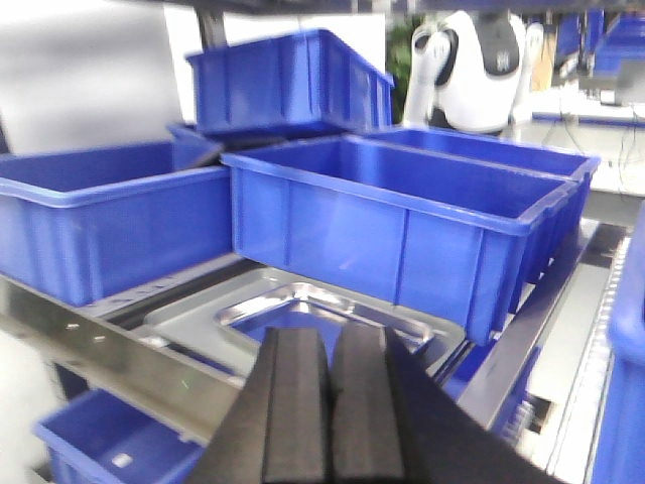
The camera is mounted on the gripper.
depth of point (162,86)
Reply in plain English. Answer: It's about 134.4cm away.
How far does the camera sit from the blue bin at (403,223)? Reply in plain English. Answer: I'd estimate 63.0cm.
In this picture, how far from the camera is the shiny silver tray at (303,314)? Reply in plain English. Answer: Roughly 69.3cm from the viewpoint.
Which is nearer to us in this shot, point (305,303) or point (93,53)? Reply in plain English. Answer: Should be point (305,303).
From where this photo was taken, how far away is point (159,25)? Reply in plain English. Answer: 130.3cm from the camera.
